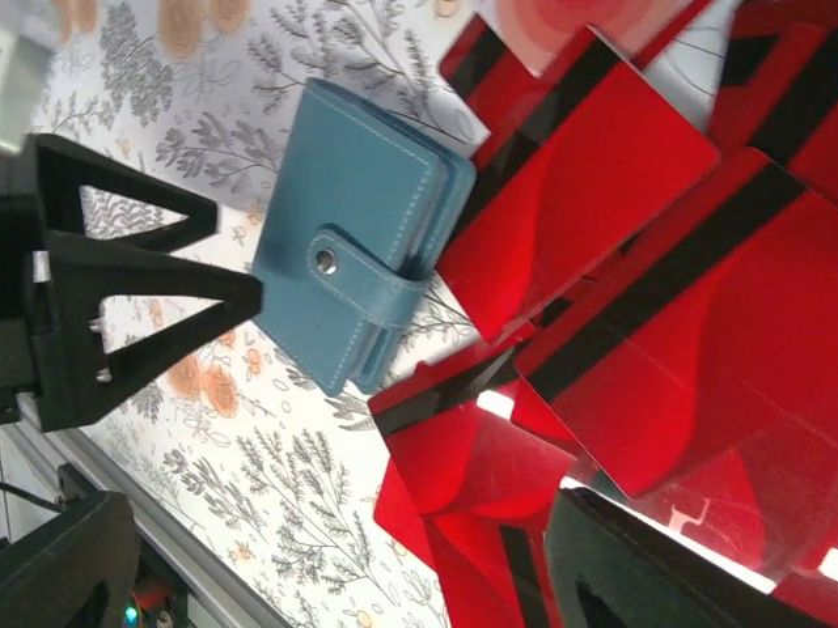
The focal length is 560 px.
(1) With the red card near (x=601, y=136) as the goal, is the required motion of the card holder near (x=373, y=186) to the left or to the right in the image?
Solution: right
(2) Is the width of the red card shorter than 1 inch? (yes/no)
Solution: no
